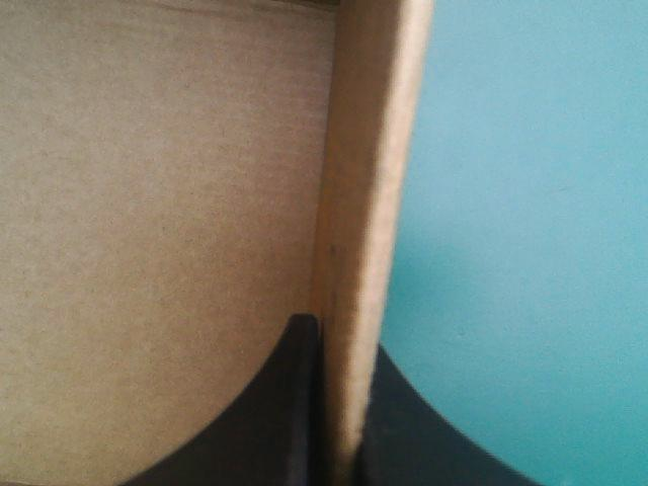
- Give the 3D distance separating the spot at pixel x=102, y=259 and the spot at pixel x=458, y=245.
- 4.5 inches
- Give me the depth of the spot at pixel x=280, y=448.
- 2.7 inches
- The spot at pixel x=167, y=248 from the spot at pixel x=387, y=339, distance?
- 3.1 inches
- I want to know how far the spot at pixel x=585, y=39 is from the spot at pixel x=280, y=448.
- 6.2 inches
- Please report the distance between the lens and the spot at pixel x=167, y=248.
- 6.1 inches
